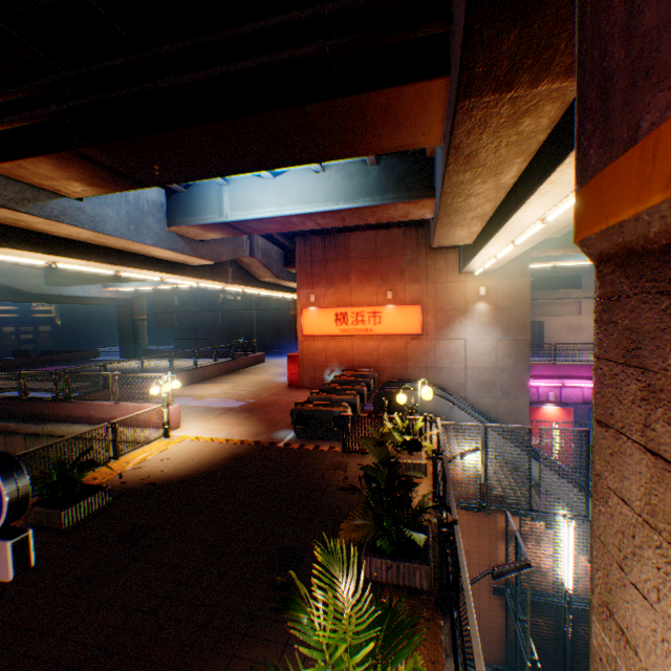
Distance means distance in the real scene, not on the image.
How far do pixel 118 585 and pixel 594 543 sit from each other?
21.4 feet

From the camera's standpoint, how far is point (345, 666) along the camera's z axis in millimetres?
2516

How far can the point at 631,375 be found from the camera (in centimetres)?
185

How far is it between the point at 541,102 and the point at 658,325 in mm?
4105

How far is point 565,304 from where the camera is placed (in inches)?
1510

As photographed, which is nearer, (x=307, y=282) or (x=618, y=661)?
(x=618, y=661)

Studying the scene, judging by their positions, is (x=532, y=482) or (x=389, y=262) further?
(x=389, y=262)

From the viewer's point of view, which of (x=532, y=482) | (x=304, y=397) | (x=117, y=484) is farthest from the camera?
(x=304, y=397)

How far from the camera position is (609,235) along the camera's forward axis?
6.21 ft

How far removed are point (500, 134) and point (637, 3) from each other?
3.93m

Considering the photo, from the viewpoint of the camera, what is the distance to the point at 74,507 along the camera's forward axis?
684 cm

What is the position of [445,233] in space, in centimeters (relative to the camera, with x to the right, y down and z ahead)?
(362, -338, 1109)

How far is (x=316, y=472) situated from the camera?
901 centimetres

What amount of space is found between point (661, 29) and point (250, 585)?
22.9 feet

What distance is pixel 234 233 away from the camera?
44.7 feet

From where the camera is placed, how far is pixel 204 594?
5074 millimetres

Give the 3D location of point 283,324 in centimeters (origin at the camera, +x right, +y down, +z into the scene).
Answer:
(-743, -158, 4800)

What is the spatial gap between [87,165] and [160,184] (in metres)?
1.53

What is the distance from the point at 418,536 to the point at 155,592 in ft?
13.5

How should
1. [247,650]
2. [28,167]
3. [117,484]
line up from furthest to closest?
[117,484] > [28,167] > [247,650]

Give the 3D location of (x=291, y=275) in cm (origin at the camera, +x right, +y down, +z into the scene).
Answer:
(-321, -444, 2473)

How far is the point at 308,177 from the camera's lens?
11164 mm

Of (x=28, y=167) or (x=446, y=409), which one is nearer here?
(x=28, y=167)
